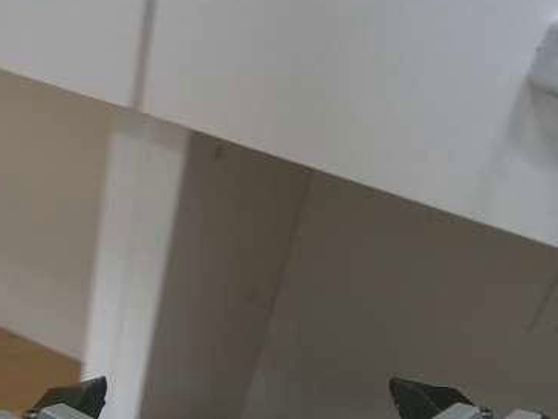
camera range to point 523,31 (m) = 0.222
point 427,150 depth from viewpoint (m) = 0.245
distance from camera to point 346,106 (m) = 0.249
estimated depth of point 474,202 (m) = 0.244
depth to point 360,29 (m) = 0.239
camera depth of point 190,6 (m) = 0.256
point 361,153 camera range (m) = 0.252
